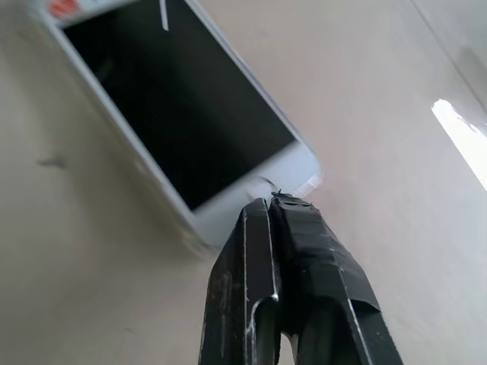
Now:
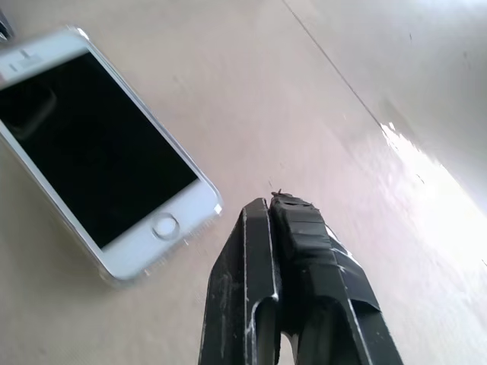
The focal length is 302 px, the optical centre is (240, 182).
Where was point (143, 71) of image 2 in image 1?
[232, 16]
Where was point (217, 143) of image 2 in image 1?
[315, 105]
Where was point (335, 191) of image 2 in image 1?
[445, 170]
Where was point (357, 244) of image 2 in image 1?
[468, 232]
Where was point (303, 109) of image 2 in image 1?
[408, 73]
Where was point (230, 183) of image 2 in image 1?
[331, 152]
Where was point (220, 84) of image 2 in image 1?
[317, 38]
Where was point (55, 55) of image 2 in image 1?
out of view
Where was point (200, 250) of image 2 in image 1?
hidden
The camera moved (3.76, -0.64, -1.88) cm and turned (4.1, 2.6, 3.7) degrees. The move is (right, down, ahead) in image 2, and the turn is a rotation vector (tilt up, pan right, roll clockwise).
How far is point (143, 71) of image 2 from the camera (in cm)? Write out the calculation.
Match in image 1: (232, 16)
Lens distortion: small
Without the rotation = (232, 16) rotated by (-4.1, -2.6, -3.7) degrees = (209, 44)
Shift in x = 209 - 143 = 66 px
Pixels from centre = 209 - 240 = -31 px
Depth = (focal length × move right - pixels from centre × move ahead) / shift = (302 × 3.76 - (-31) × (-1.88)) / 66 = (1135.52 - 58.28) / 66 = 1077.24 / 66 = 16.3 cm
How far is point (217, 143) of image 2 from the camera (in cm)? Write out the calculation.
Match in image 1: (315, 105)
Lens distortion: small
Without the rotation = (315, 105) rotated by (-4.1, -2.6, -3.7) degrees = (295, 124)
Shift in x = 295 - 217 = 78 px
Pixels from centre = 295 - 240 = 55 px
Depth = (focal length × move right - pixels from centre × move ahead) / shift = (302 × 3.76 - 55 × (-1.88)) / 78 = (1135.52 - (-103.4)) / 78 = 1238.92 / 78 = 15.9 cm
